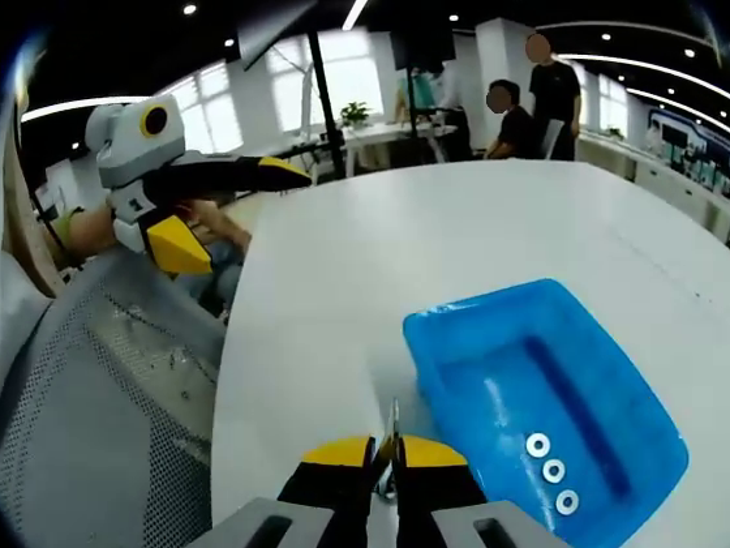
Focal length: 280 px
the tray located at <484, 315>–the point at <239, 136> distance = 4369 mm
measured distance the point at <409, 128> to the point at <563, 317> = 2149 mm
true distance the point at <381, 95> to the point at <219, 299> = 3878 mm
camera-to-tray located at <484, 315> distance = 171 mm
depth at the point at <239, 136> = 3458 mm
the point at <381, 95> depth estimate = 3508 mm
